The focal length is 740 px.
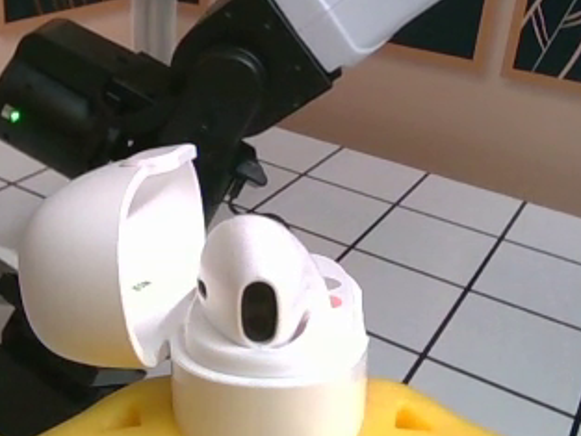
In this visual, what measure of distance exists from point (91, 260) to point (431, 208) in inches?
25.75

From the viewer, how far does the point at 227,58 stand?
307 mm

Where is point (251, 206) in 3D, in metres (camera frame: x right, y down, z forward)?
(-0.037, -0.011, 0.675)

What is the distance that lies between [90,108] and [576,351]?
1.238 feet

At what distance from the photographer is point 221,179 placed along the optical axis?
13.72 inches

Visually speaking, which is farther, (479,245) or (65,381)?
(479,245)

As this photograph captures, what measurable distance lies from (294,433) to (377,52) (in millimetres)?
785

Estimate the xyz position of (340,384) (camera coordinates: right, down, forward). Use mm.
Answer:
(5, 16, 73)

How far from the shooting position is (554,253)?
2.145 feet

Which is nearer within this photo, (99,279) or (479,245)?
(99,279)

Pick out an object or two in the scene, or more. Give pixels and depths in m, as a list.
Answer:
- white charging case (270, 429): 0.071 m

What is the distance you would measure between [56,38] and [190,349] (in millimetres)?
306

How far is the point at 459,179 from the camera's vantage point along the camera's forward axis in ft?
2.730

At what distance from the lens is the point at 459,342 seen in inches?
20.71

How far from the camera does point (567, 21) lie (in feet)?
2.366

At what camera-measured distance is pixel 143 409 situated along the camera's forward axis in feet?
0.266

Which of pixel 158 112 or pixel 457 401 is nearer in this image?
pixel 158 112

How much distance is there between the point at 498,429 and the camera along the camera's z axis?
456 mm
